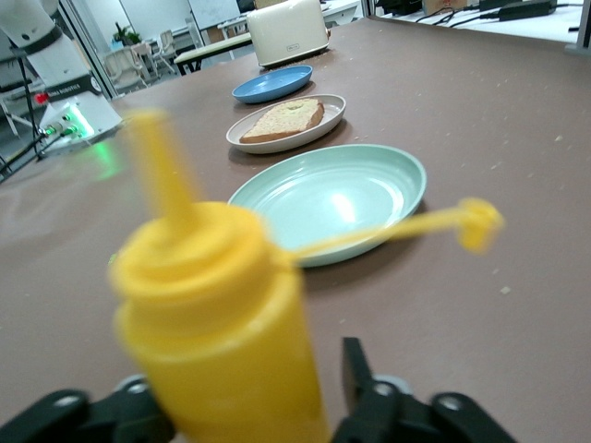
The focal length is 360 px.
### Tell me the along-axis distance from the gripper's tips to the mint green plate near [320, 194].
22.8 centimeters from the fingertips.

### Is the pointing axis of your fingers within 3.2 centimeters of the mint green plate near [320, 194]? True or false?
false

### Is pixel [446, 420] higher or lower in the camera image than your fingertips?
In the camera image, pixel [446, 420] appears lower than the fingertips.

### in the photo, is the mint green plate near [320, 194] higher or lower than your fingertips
In the photo, the mint green plate near [320, 194] appears higher than the fingertips.

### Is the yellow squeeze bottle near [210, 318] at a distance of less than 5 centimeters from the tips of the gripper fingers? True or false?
false

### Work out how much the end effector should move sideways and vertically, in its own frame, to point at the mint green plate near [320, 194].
Move 3.7 centimeters to the right and 6.5 centimeters up.

